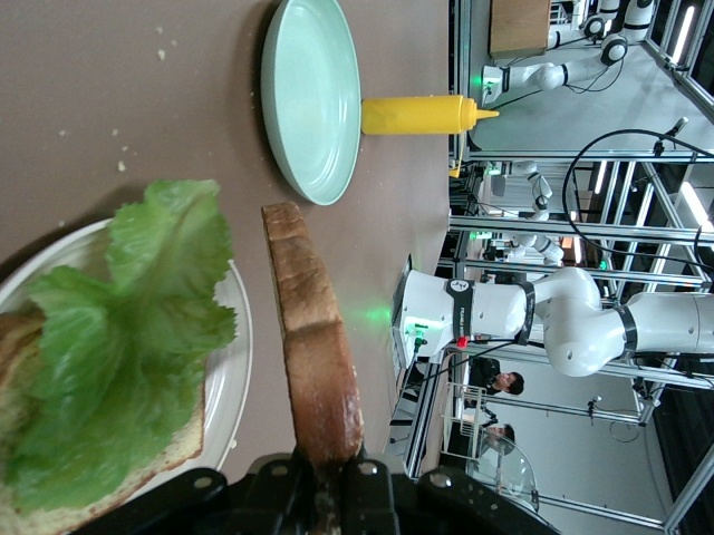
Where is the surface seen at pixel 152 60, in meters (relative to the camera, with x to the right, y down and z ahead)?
(-0.126, -0.128, 0.259)

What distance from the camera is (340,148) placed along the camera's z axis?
51.2 centimetres

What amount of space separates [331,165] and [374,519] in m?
0.445

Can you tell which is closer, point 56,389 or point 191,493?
point 191,493

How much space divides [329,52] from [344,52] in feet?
0.066

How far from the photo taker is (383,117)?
0.584 metres

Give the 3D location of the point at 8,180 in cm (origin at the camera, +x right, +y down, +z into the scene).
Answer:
(-15.6, -4.1, 19.0)

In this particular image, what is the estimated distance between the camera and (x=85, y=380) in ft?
0.677

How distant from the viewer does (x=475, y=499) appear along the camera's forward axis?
0.336 ft

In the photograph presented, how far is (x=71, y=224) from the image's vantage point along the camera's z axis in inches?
8.60

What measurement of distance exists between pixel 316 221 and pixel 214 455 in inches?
10.61

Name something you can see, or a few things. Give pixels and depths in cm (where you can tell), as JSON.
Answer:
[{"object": "beige plate", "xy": [240, 336]}, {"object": "leaf", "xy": [124, 347], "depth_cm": 22.3}]

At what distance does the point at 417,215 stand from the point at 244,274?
0.751m

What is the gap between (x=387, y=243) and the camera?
2.644 feet

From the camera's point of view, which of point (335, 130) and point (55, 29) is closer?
point (55, 29)

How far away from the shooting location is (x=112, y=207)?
239mm

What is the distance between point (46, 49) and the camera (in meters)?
0.201

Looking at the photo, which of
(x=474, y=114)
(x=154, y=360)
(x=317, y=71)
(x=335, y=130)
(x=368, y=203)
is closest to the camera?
(x=154, y=360)
